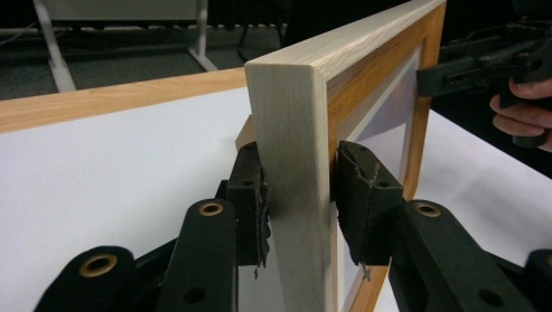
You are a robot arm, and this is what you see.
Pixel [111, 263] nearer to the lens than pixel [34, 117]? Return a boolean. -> true
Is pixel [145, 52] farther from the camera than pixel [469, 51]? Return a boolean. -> true
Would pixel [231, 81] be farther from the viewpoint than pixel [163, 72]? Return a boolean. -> false
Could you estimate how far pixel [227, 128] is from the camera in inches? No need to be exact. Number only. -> 14
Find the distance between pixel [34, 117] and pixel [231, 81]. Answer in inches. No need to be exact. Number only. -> 10
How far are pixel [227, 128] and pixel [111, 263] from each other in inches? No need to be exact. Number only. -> 12
